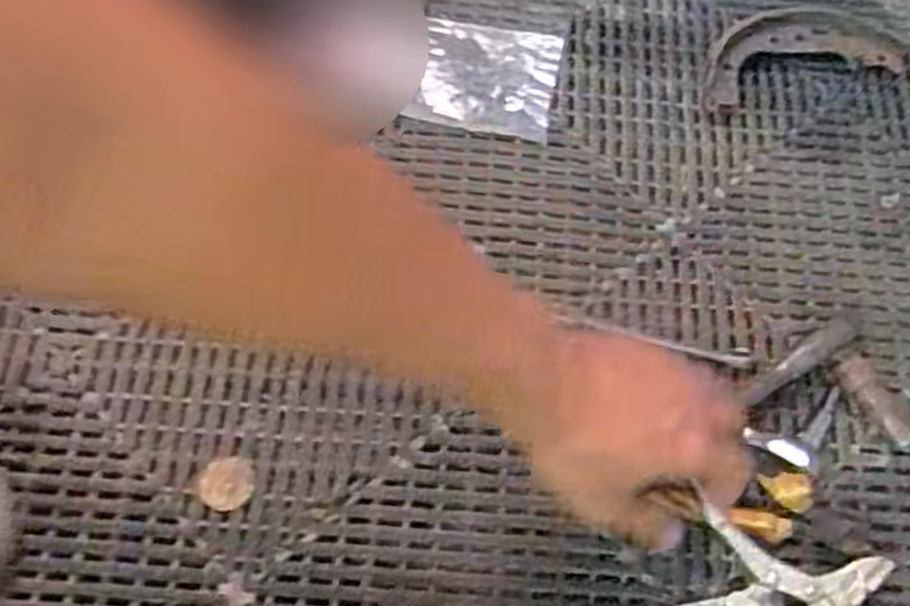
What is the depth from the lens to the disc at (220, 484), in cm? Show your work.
Edge pixels: (193, 484), (254, 484)
Physical size parallel to the image plane ≈ 4.0 cm
Size in the image = 254 - 193 = 61 px
Focal length ≈ 910 px
Depth = focal length * physical size / size in the image = 910 * 4.0 / 61 = 59.7 cm
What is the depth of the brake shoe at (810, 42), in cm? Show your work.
Edge pixels: (701, 90), (909, 45)
Physical size parallel to the image plane ≈ 18.0 cm
Size in the image = sqrt((909 - 701)^2 + (90 - 45)^2) = 213 px
Depth = focal length * physical size / size in the image = 910 * 18.0 / 213 = 76.9 cm
